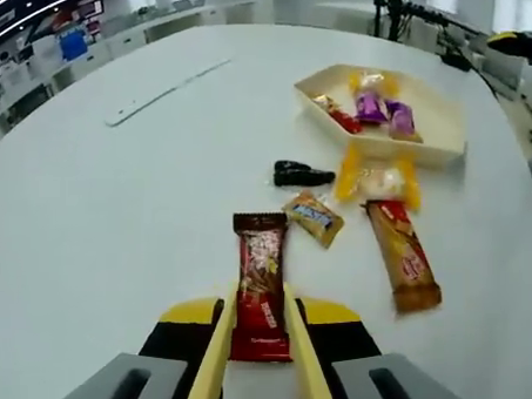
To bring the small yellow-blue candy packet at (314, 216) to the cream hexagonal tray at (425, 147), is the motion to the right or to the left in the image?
right
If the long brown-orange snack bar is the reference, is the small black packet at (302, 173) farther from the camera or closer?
farther
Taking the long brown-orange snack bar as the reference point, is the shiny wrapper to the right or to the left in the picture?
left
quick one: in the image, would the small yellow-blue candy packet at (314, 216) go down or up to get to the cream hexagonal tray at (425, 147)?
up
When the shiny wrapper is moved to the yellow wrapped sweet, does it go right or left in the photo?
right
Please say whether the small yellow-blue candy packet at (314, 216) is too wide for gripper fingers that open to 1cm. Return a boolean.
true
